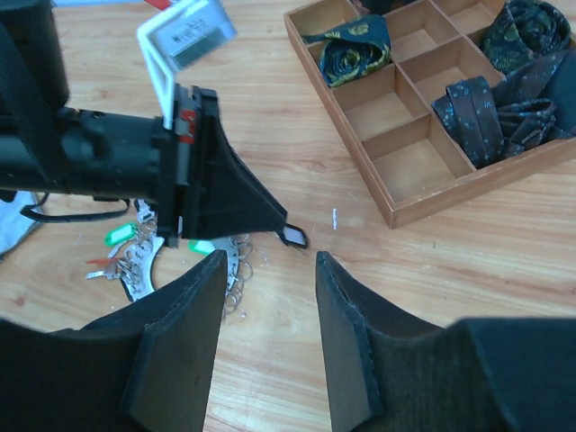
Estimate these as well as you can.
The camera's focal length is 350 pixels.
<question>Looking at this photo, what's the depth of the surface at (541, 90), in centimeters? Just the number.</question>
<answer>32.5</answer>
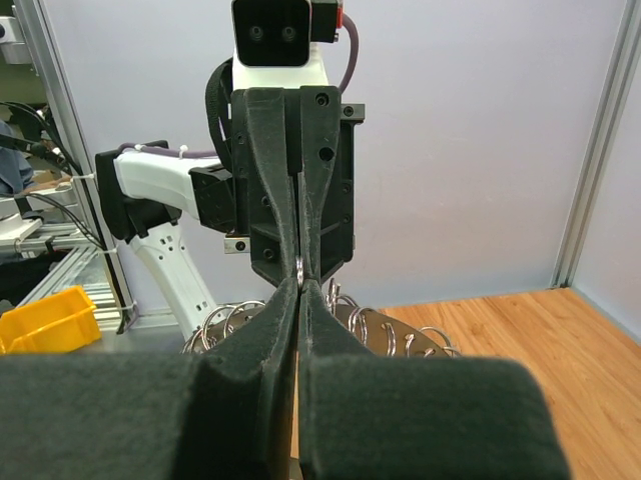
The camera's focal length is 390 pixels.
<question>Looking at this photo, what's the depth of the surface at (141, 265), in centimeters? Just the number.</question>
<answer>82.3</answer>
